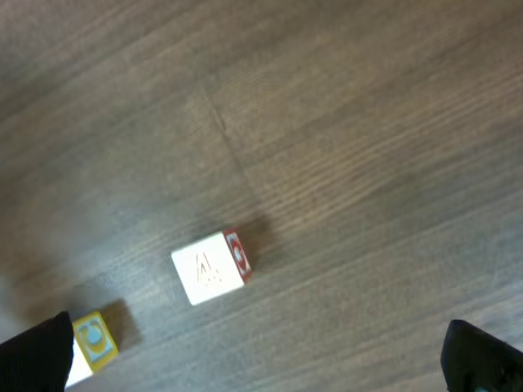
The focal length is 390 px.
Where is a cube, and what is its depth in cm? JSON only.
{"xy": [212, 267], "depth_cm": 19.5}
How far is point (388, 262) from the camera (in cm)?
21.0
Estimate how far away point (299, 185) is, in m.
0.218
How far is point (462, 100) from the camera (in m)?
0.204
